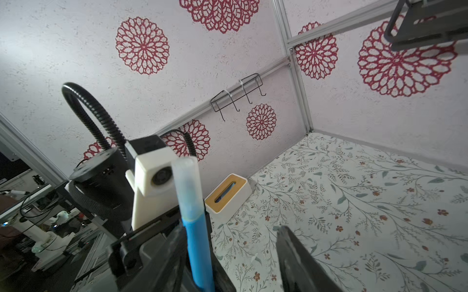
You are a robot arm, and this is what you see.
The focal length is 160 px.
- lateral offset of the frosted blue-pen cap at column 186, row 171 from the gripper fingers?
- 2.6cm left
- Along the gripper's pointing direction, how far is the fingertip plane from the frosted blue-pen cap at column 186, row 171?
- 1.5cm
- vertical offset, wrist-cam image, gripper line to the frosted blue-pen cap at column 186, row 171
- 3.1cm up
